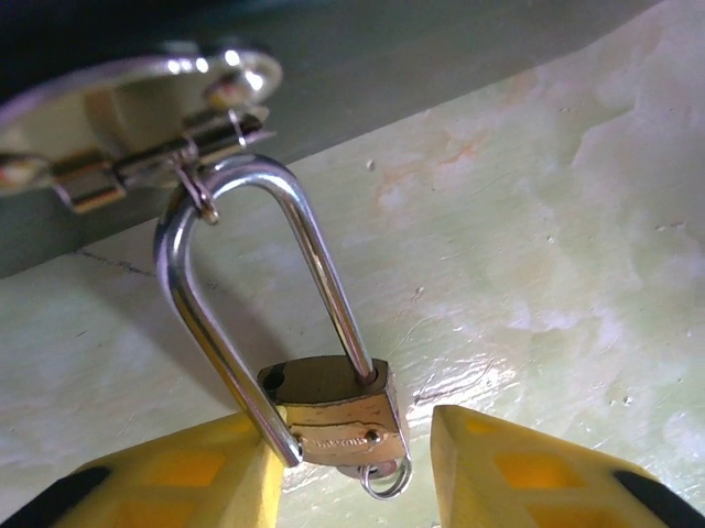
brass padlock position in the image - (331,416)
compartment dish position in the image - not in this picture
